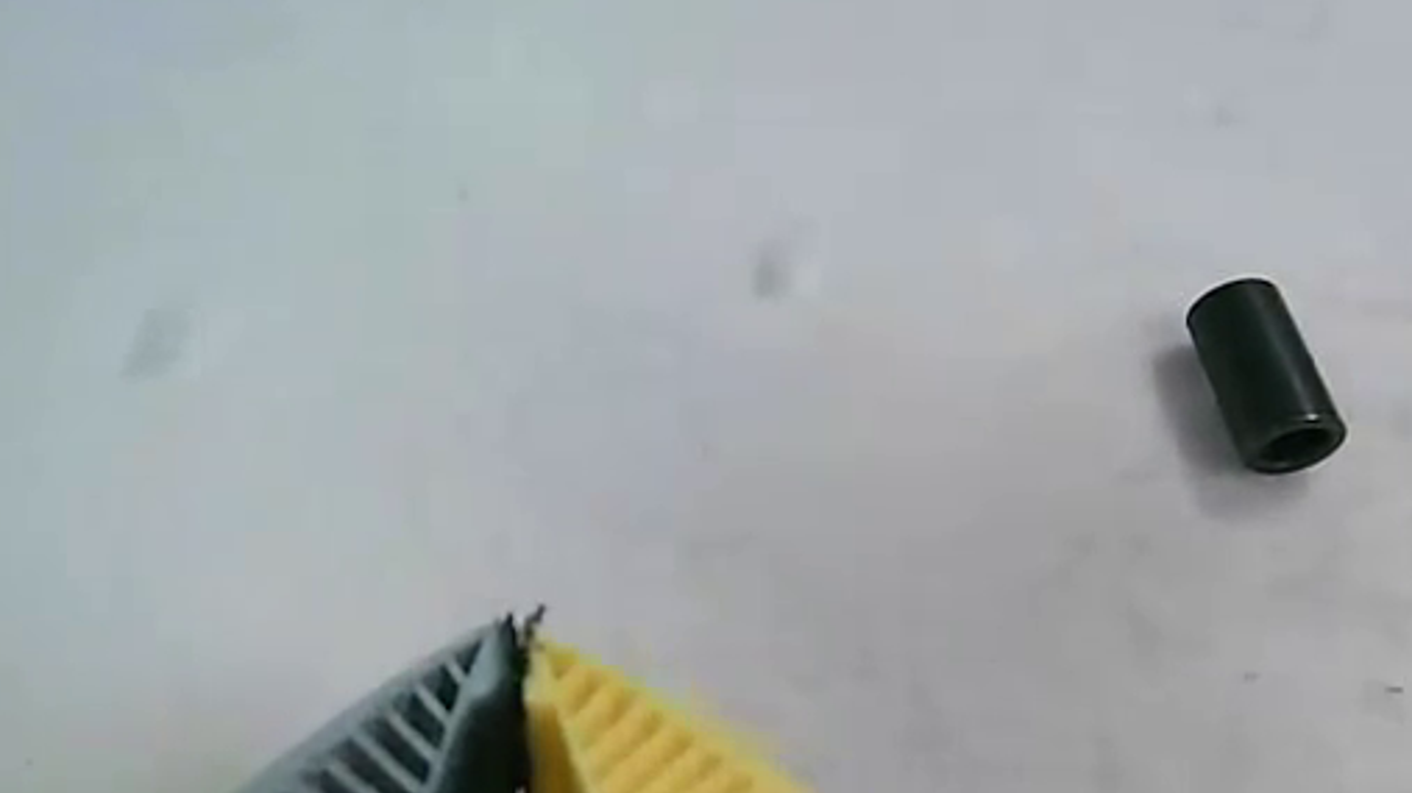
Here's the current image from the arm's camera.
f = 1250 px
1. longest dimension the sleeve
around 3.7 cm
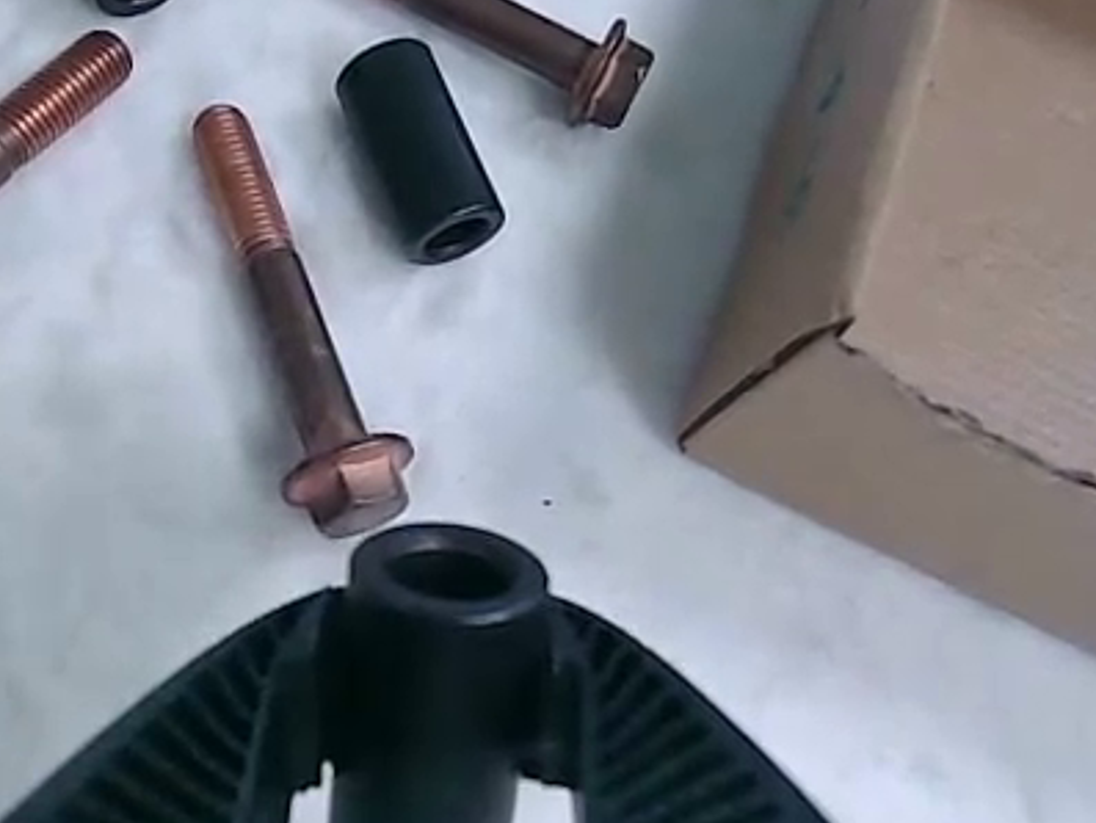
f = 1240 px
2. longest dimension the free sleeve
around 3.7 cm
